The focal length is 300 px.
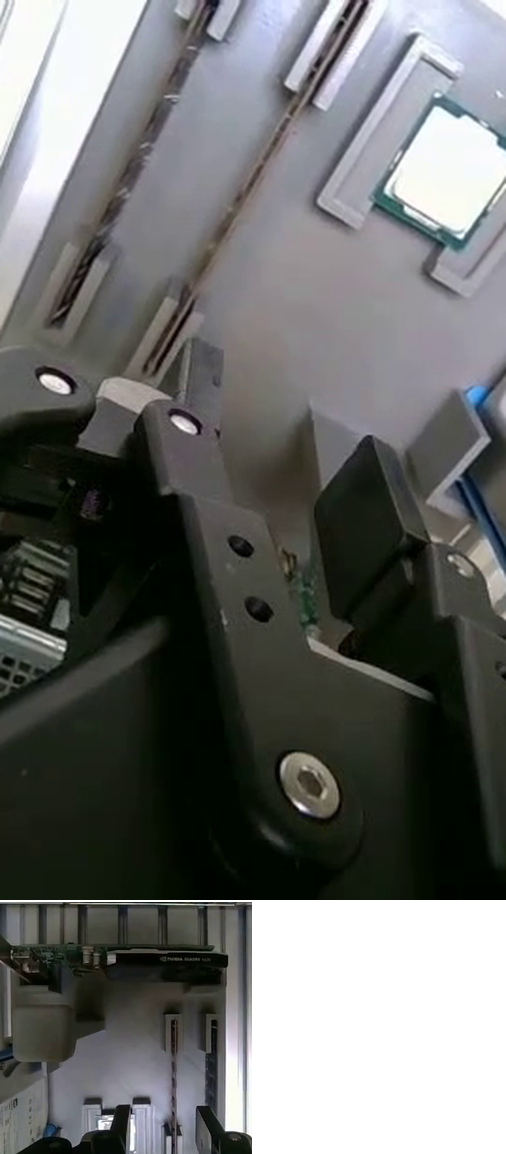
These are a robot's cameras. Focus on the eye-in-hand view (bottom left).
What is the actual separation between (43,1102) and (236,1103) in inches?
7.33

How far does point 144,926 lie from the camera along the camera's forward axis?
28.6cm

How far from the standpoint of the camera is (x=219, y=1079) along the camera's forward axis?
0.29 m

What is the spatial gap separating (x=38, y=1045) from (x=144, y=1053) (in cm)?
14.8

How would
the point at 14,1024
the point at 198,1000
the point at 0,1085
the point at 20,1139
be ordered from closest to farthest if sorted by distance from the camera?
the point at 14,1024, the point at 0,1085, the point at 20,1139, the point at 198,1000

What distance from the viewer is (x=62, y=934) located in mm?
291

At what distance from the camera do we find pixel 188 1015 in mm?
281

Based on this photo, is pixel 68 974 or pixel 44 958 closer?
pixel 44 958

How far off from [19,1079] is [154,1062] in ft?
0.40

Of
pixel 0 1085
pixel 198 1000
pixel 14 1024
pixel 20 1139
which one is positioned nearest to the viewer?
pixel 14 1024

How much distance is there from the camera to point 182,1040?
278mm

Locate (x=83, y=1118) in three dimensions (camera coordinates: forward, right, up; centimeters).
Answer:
(28.4, -4.0, -8.5)

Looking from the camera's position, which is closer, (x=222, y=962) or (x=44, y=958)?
(x=222, y=962)

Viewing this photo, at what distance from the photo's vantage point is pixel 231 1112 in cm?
29.2

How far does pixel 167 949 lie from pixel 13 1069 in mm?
142

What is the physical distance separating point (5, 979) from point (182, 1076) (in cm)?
19.7

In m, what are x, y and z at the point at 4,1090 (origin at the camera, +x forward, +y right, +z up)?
(0.207, -0.082, -0.042)

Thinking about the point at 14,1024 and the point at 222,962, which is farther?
the point at 222,962

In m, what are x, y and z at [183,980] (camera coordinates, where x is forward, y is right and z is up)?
(0.251, 0.049, 0.041)

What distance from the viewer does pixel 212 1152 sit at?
117 millimetres

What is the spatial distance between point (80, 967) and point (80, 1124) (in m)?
0.15

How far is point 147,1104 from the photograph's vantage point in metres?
0.28

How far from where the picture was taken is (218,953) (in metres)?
0.21
